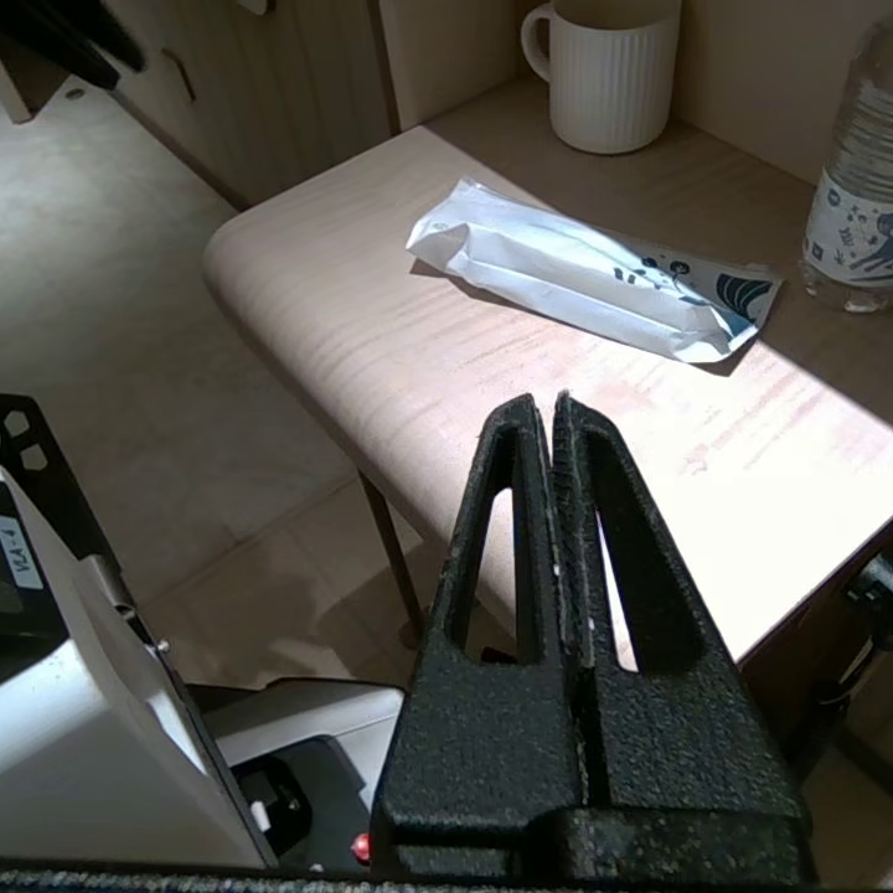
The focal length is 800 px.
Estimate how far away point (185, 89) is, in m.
1.939
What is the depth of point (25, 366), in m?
1.911
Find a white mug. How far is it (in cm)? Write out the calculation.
Position in the image: (604, 66)
Opposite edges: (542, 76), (672, 76)
Size in the image = 672 − 542 = 130 px
Actual size ≈ 9.9 cm
Depth = focal length × actual size / size in the image = 800 × 9.9 / 130 = 60.9 cm
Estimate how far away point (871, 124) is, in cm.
39.9
